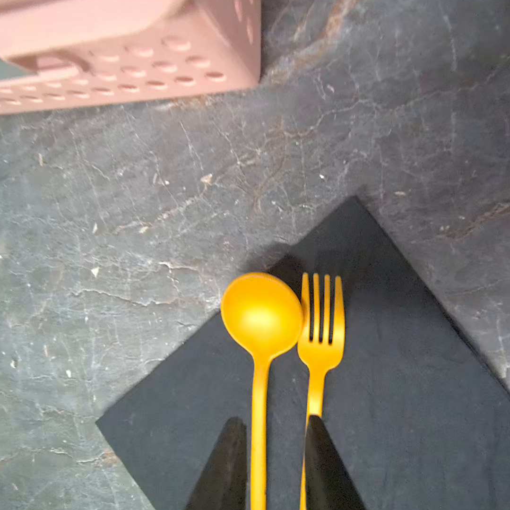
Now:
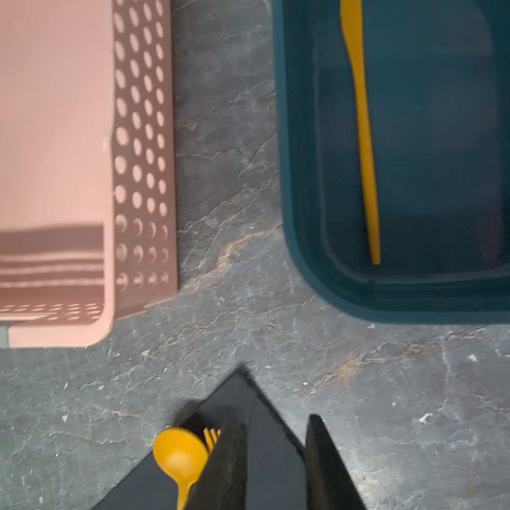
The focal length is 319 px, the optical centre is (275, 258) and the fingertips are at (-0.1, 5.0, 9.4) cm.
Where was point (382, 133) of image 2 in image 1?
out of view
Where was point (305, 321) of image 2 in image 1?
[472, 116]
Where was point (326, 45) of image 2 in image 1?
out of view
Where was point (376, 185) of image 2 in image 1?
out of view
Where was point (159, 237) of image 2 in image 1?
out of view
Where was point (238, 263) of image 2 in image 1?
[363, 24]
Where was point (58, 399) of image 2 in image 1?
[86, 246]
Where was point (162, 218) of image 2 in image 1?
out of view
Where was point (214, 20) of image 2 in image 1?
out of view
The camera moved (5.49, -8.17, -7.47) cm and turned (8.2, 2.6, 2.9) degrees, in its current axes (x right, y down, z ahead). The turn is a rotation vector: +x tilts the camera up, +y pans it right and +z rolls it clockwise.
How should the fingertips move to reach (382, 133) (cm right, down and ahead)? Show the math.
Match in image 1: out of view, so can't triangulate
Depth by eye ≈ 20.9 cm
Right of the camera ≈ 7.0 cm
Down from the camera ≈ -7.7 cm
From the fingertips = (right, down, depth) - fingertips = (7.0, -7.7, 20.9) - (-0.1, 5.0, 9.4) = (7.1, -12.7, 11.5) cm
Between the fingers? no
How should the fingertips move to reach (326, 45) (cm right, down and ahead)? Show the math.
Match in image 1: out of view, so can't triangulate
Depth by eye ≈ 21.6 cm
Right of the camera ≈ 3.5 cm
Down from the camera ≈ -13.5 cm
From the fingertips = (right, down, depth) - fingertips = (3.5, -13.5, 21.6) - (-0.1, 5.0, 9.4) = (3.6, -18.5, 12.2) cm
Between the fingers? no
